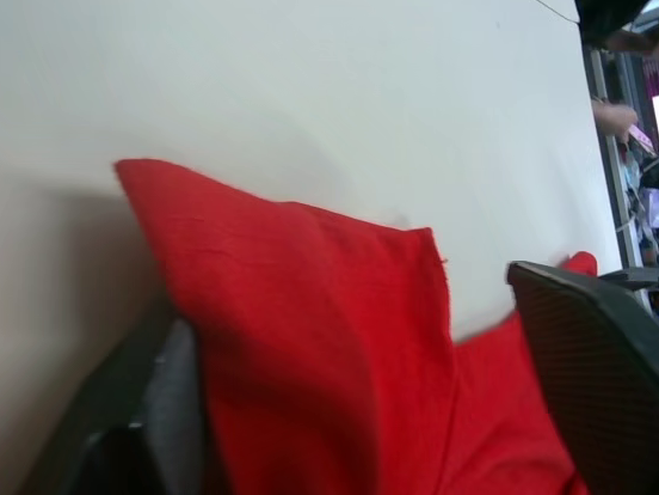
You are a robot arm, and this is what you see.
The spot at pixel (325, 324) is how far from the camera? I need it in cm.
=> 8.4
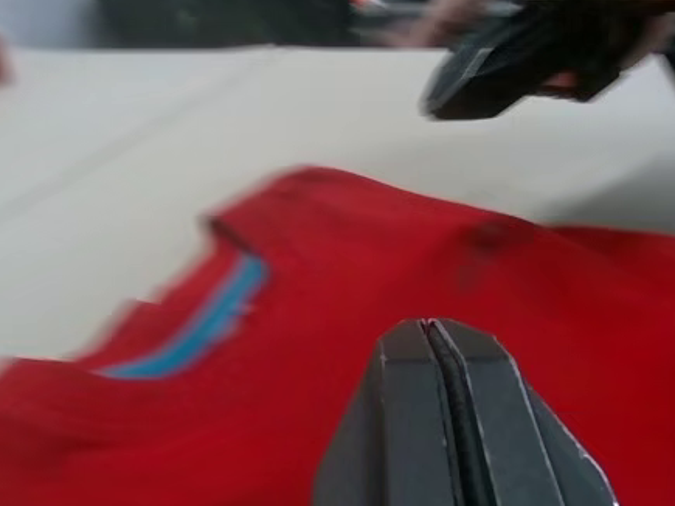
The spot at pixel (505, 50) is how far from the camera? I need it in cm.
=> 24.5
